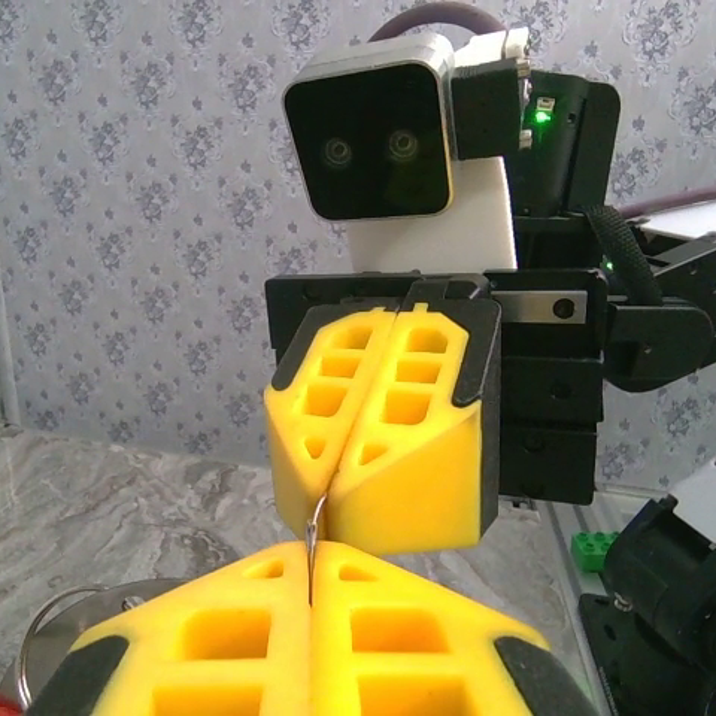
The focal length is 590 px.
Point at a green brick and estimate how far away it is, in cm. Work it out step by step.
Pixel: (594, 549)
Edges: (594, 531), (594, 573)
Size in pixels = 573 - 531 = 42 px
Actual size ≈ 4.1 cm
Distance = focal length * actual size / size in pixels = 590 * 4.1 / 42 = 57.6 cm
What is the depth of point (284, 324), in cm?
19.0
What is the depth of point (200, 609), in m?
0.071
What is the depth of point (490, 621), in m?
0.067
